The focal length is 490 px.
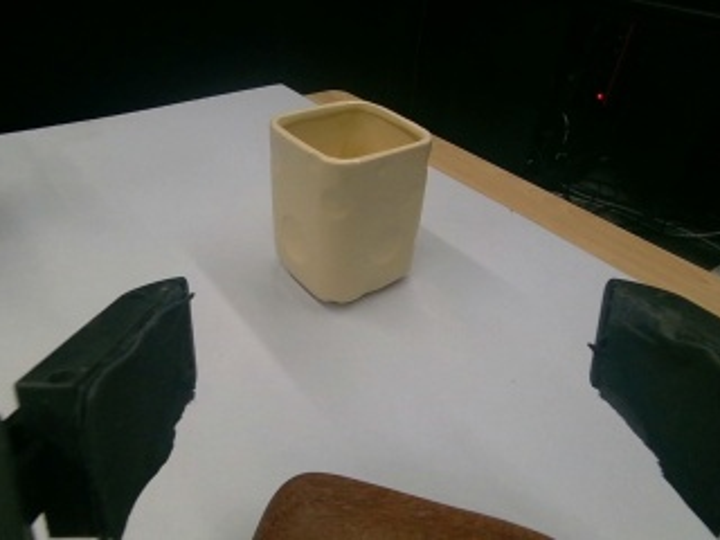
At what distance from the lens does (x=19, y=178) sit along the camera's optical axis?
43.6 cm

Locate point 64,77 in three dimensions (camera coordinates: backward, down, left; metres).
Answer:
(-0.710, -0.285, 0.438)

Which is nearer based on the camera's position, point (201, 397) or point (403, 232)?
point (201, 397)

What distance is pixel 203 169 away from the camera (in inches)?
18.65

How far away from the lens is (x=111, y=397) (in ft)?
0.20

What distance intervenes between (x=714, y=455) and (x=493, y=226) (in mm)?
372

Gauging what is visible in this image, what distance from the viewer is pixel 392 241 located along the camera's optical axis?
1.045 feet

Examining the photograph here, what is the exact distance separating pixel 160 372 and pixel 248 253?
0.30 m

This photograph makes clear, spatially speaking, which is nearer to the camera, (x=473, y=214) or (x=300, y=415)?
(x=300, y=415)

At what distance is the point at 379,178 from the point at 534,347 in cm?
14.8

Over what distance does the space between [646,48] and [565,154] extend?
421mm

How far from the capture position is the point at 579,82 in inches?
71.28

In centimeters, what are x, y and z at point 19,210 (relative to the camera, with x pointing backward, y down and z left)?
(-39.7, -4.9, 28.3)

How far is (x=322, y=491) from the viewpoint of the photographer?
18.4cm

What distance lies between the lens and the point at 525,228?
0.43 metres

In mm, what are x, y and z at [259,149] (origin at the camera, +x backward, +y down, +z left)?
(-518, -128, 106)

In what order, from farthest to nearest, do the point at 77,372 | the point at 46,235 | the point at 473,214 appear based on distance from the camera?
the point at 473,214 → the point at 46,235 → the point at 77,372

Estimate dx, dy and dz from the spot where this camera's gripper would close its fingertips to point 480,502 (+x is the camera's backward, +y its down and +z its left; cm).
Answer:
(-11.9, 10.4, -5.0)

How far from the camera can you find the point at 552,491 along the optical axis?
239 millimetres

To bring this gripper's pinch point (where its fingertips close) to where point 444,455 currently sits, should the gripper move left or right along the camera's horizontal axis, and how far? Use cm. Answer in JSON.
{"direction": "right", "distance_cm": 3.6}

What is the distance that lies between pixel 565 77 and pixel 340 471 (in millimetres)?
1748

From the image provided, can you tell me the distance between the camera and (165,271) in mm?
352

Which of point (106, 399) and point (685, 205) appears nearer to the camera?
point (106, 399)

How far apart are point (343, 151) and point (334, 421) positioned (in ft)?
0.62

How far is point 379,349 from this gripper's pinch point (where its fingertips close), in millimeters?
198

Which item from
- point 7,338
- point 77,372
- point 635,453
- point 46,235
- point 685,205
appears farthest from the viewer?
point 685,205

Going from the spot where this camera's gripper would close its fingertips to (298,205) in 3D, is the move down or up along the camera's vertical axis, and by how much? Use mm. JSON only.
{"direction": "up", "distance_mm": 46}
